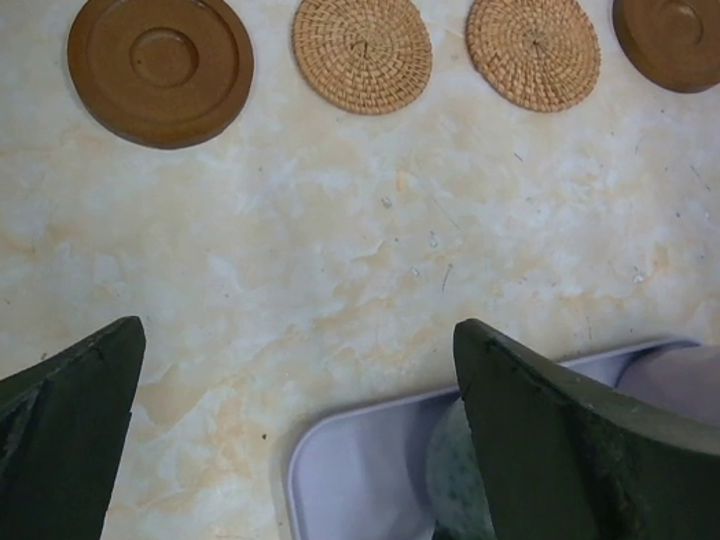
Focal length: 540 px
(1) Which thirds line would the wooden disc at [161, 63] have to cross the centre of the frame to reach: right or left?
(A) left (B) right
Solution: B
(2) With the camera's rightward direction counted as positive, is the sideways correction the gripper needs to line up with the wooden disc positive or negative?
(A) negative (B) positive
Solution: A
